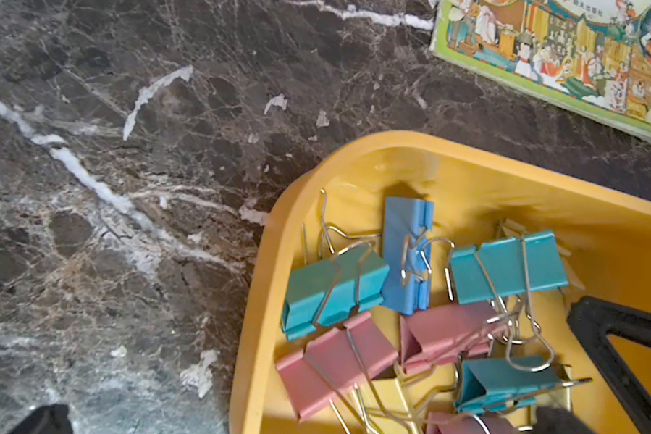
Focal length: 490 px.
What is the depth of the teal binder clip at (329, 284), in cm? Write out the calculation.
True span ≈ 2.9 cm
Edge pixels: (319, 260), (344, 319)
Apparent span = √((344 - 319)² + (319 - 260)²) = 64 px
Depth = focal length · true span / apparent span = 490 · 2.9 / 64 = 22.2 cm
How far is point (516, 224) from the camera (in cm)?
26.2
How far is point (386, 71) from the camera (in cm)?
25.3
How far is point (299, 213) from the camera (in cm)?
16.5
